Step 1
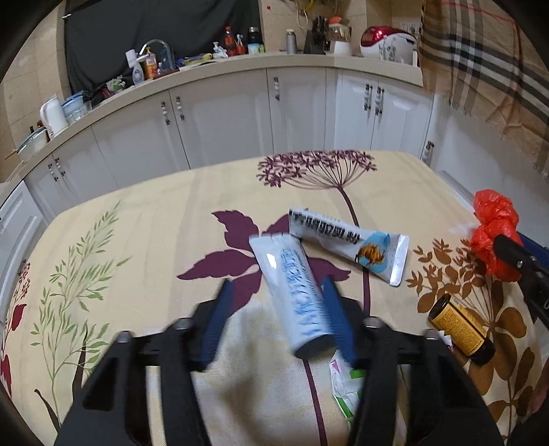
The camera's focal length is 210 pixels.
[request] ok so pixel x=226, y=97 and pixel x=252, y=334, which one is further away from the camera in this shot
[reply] pixel x=226, y=97
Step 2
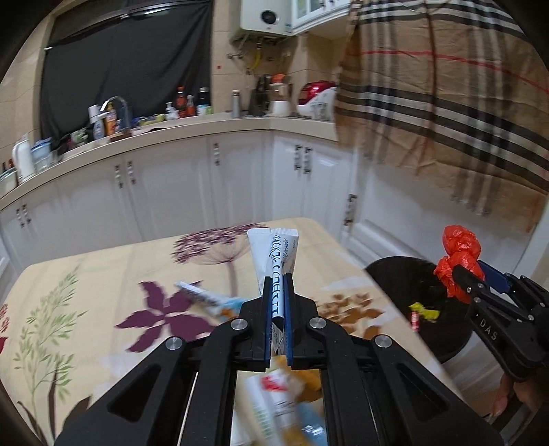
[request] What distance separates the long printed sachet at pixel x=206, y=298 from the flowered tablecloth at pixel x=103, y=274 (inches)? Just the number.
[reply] 8.8
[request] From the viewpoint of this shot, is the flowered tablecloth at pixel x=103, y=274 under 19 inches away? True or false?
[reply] True
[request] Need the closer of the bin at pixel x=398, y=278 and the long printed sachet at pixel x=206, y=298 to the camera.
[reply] long printed sachet
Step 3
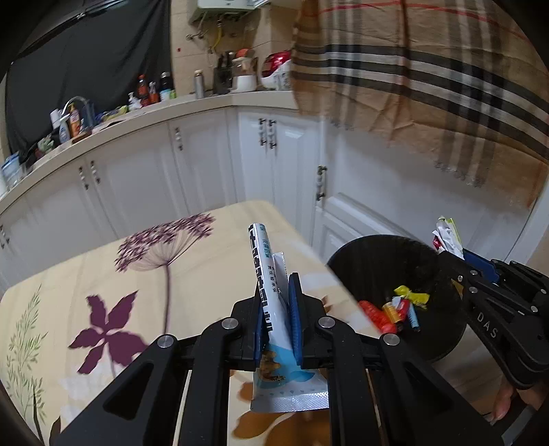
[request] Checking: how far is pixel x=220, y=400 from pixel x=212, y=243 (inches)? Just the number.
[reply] 9.7
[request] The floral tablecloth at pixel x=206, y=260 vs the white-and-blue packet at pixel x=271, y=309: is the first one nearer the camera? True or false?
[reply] False
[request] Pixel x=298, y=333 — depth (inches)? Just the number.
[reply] 2.9
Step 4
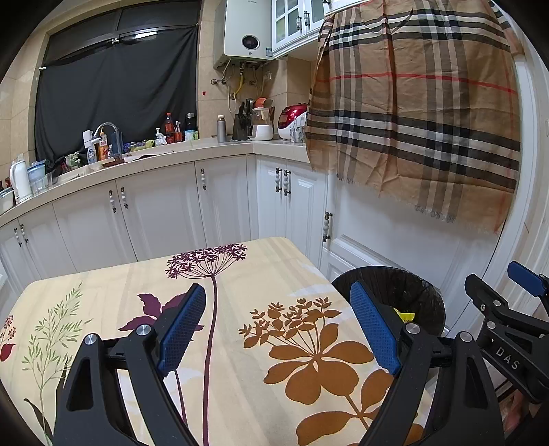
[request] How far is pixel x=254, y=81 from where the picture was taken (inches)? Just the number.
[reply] 55.1
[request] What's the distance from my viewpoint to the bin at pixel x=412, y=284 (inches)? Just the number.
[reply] 17.3
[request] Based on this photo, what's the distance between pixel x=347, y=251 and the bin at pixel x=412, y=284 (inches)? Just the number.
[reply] 12.0
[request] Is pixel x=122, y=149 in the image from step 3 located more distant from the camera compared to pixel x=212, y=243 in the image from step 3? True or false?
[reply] True
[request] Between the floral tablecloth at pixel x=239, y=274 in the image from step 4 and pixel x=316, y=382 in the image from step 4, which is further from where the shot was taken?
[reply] floral tablecloth at pixel x=239, y=274 in the image from step 4
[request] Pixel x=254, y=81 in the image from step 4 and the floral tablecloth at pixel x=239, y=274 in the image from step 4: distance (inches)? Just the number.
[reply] 65.4
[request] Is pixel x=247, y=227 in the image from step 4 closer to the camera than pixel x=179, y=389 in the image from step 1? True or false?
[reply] False
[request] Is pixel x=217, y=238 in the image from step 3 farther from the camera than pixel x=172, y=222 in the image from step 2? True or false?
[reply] False
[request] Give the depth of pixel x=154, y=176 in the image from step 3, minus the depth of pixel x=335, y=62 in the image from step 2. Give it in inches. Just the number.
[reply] -9.2
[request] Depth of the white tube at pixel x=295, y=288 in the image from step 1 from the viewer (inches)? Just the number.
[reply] 4.7
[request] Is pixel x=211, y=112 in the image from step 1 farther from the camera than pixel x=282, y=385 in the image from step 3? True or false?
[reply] True
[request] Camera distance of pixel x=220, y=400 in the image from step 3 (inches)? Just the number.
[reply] 1.6
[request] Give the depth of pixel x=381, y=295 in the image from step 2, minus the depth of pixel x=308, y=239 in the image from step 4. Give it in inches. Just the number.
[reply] -26.6
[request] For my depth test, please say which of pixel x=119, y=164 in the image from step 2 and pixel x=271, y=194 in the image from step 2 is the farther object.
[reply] pixel x=271, y=194 in the image from step 2
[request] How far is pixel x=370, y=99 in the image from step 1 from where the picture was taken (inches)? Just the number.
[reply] 26.0
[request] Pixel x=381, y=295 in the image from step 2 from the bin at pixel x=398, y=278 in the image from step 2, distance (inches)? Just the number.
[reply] 9.2
